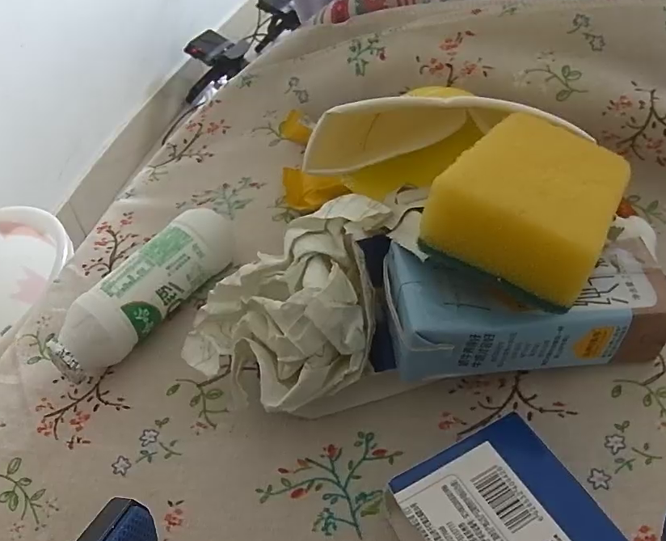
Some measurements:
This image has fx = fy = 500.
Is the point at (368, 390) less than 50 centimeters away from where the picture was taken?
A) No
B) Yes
B
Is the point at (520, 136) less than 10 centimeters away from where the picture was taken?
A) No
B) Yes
A
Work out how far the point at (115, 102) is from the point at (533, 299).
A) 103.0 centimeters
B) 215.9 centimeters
A
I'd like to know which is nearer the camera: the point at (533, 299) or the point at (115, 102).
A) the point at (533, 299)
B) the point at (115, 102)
A
